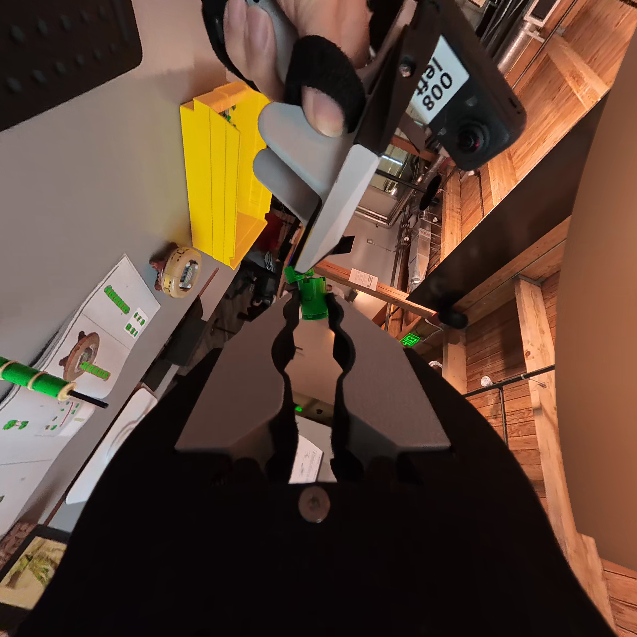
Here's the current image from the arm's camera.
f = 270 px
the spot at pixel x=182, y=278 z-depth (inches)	19.3
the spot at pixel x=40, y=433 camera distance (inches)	14.3
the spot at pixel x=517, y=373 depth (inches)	116.7
